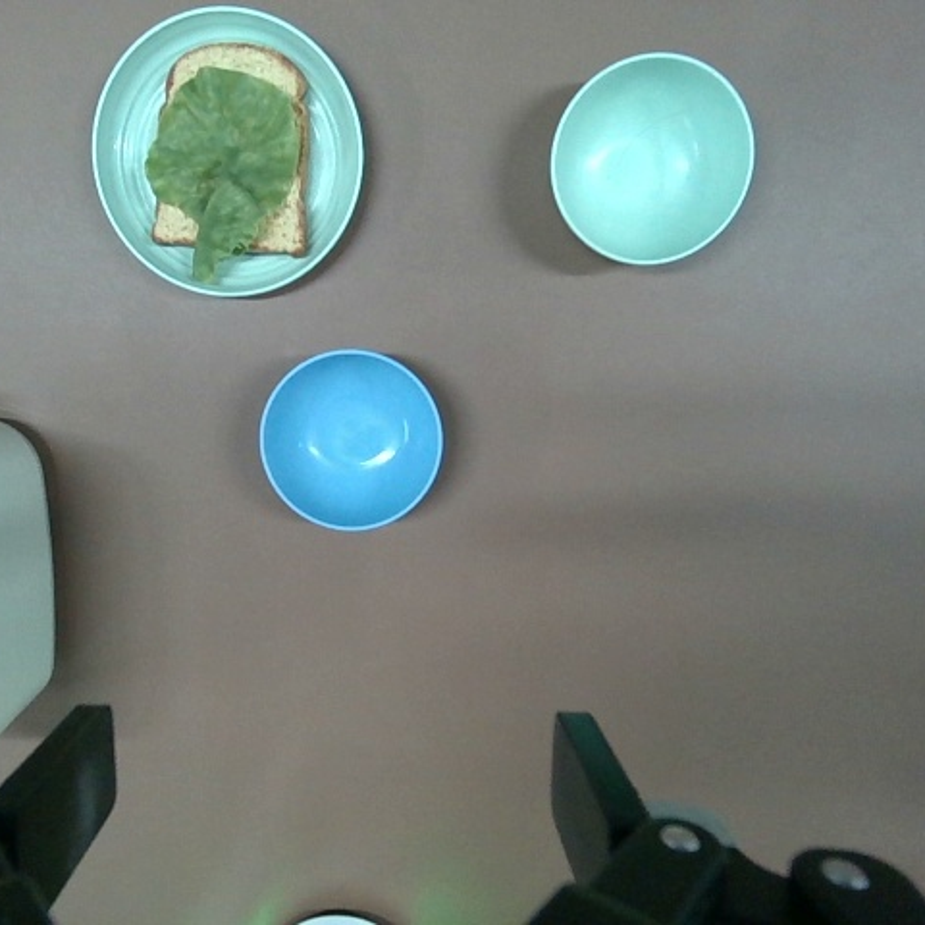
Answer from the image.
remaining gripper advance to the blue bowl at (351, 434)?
0.437 m.
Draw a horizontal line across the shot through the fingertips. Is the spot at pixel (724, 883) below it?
Yes.
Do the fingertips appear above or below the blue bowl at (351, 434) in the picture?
Below.
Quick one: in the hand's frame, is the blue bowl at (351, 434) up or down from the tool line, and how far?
Up 0.053 m.
